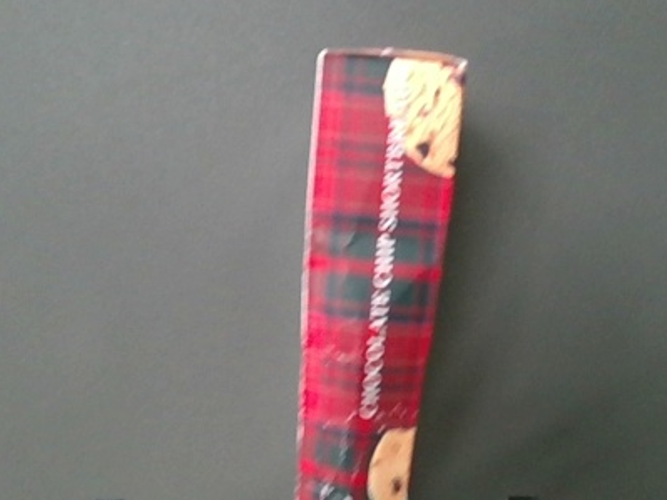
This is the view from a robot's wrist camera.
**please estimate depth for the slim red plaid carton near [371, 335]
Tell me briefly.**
Maybe 0.19 m.

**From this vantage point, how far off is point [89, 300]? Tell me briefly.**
0.28 m, roughly.

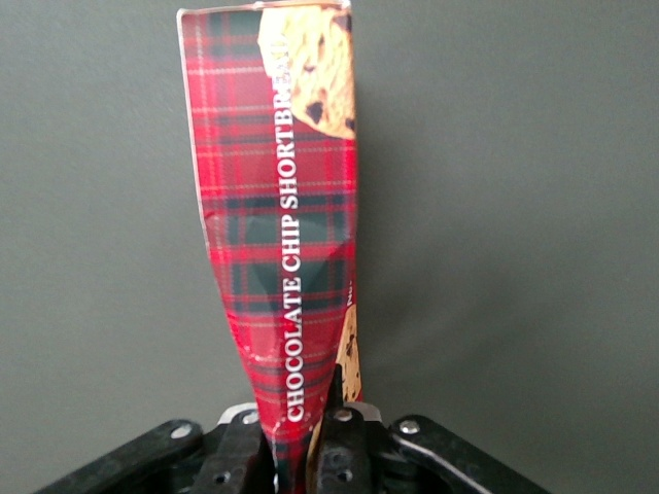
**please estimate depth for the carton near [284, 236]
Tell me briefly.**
Maybe 0.08 m.

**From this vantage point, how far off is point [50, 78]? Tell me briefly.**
0.18 m, roughly.

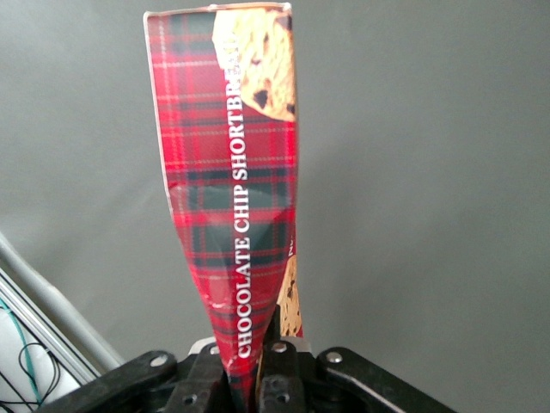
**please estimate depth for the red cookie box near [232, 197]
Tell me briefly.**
Maybe 0.08 m.

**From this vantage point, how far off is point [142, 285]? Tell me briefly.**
0.38 m, roughly.

